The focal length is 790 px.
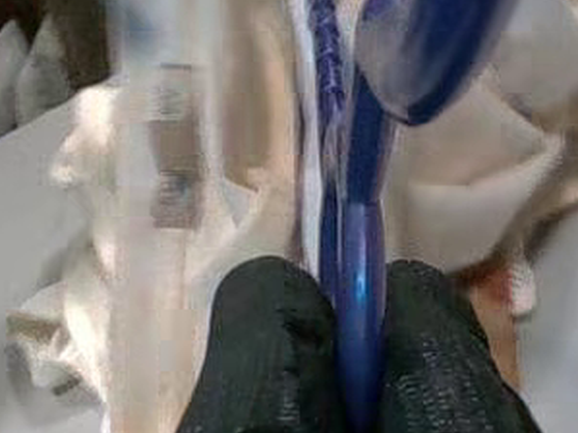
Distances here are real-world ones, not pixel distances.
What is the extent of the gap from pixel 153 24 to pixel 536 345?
0.490 ft

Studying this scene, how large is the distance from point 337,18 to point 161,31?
6.8 cm

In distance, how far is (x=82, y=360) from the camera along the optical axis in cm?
33.4

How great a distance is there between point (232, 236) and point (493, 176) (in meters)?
0.086

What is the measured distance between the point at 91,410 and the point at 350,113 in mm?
275

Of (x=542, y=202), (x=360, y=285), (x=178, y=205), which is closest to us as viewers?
(x=360, y=285)

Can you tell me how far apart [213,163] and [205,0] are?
45mm

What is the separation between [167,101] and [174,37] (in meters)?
0.018

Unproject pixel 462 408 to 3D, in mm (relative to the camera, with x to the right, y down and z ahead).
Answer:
(15, 17, 67)

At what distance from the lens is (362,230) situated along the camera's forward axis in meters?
0.081

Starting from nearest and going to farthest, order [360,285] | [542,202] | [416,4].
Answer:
1. [416,4]
2. [360,285]
3. [542,202]

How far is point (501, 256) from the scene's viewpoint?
0.864ft

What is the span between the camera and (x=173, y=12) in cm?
21.8

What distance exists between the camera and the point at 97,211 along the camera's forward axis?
0.352 m

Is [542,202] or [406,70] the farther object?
[542,202]

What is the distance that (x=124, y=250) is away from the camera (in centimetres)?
22.8

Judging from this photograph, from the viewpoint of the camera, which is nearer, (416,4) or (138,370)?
(416,4)

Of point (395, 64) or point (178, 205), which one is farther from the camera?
point (178, 205)

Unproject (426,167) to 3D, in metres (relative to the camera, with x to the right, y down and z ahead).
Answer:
(0.041, -0.015, 0.232)

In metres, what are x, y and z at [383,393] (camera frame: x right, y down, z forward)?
(0.009, 0.016, 0.072)

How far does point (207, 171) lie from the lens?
221 millimetres

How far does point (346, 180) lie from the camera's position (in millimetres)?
84

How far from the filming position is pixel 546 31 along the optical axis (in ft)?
0.814
